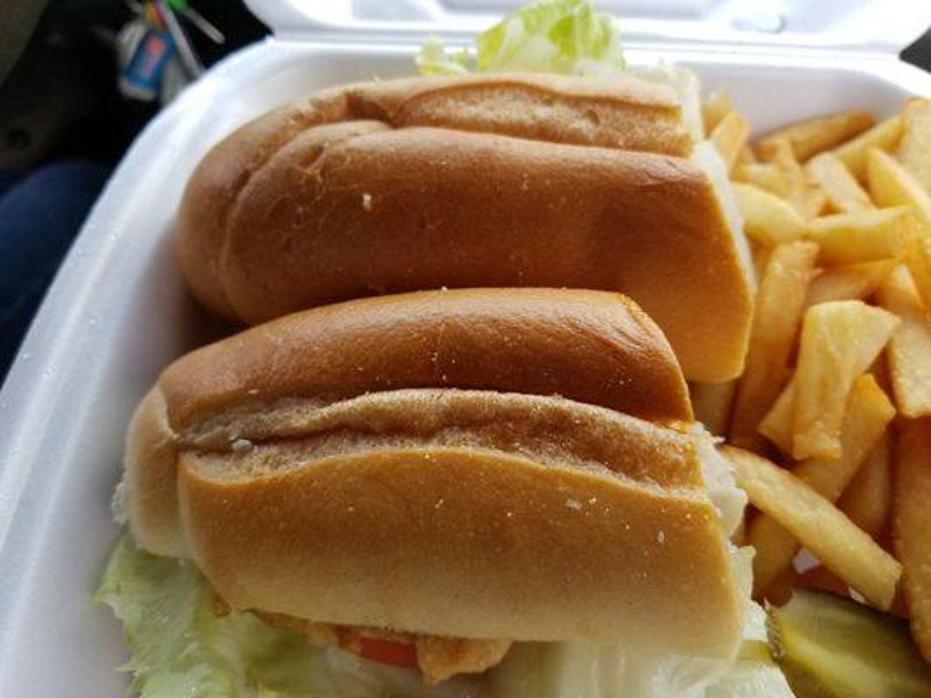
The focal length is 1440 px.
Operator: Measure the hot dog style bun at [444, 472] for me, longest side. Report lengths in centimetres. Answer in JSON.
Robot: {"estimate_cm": 11.8}
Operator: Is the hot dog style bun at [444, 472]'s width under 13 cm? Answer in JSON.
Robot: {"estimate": true}
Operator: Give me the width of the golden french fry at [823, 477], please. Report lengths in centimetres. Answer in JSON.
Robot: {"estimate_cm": 1.2}
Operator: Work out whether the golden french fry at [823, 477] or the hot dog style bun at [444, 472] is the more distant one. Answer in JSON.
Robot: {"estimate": "golden french fry"}
